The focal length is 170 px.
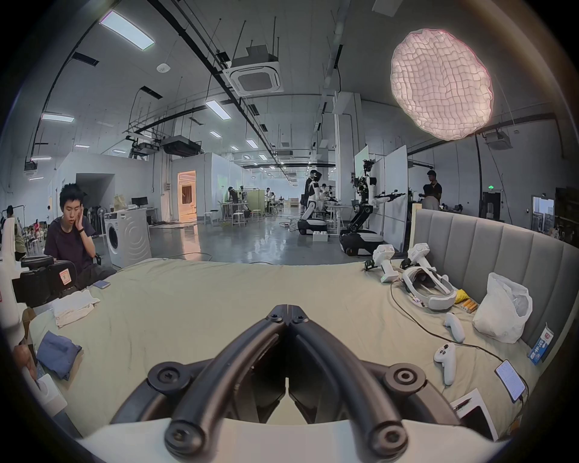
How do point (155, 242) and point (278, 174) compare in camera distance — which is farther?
point (278, 174)

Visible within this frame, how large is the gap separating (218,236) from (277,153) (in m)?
4.74

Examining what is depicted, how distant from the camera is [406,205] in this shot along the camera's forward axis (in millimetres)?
2218

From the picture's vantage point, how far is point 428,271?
580 mm

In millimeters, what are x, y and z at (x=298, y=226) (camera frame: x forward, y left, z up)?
(4098, -221, 136)

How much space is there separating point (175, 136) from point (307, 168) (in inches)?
215.42

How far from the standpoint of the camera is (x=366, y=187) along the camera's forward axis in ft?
7.86

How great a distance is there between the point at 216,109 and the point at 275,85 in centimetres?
182.5

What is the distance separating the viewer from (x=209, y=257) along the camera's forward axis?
99.78 inches

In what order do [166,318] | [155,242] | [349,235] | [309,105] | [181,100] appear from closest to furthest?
[166,318], [349,235], [155,242], [181,100], [309,105]

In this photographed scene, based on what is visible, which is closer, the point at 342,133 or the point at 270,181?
the point at 342,133

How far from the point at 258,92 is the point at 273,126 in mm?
4302

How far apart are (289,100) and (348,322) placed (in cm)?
704.5

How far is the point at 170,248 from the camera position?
2945 millimetres

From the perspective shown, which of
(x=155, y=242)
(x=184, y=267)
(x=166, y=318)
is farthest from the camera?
(x=155, y=242)

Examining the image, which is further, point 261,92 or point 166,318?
point 261,92

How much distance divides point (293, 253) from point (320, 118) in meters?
5.76

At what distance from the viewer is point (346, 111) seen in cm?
494.2

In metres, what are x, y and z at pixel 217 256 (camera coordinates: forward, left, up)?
(2.644, 1.182, -0.403)

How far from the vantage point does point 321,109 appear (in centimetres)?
520.8

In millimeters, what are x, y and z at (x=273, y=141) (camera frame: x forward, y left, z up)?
(7157, 739, 4133)

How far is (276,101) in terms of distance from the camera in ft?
17.20

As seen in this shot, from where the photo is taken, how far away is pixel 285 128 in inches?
267.17
